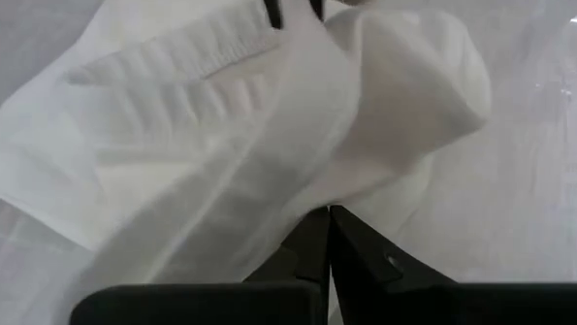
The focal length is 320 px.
**Question:** Where along the depth axis is pixel column 370, row 169, counting from the camera (mm)?
**Answer:** 129

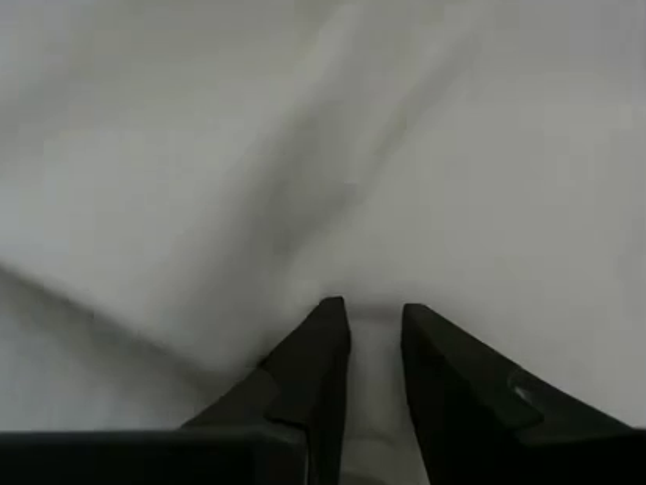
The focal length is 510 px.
**Question:** Where along the depth axis is pixel column 413, row 186, counting from the camera (mm)?
**Answer:** 118

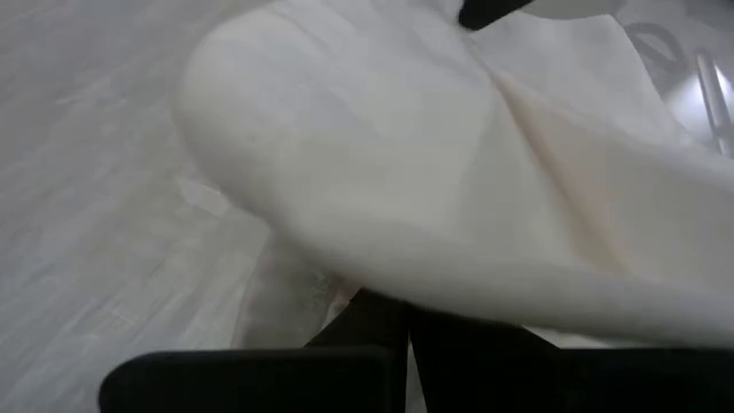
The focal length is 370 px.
**Question:** Where along the depth axis is pixel column 236, row 383, counting from the camera (mm)?
**Answer:** 36

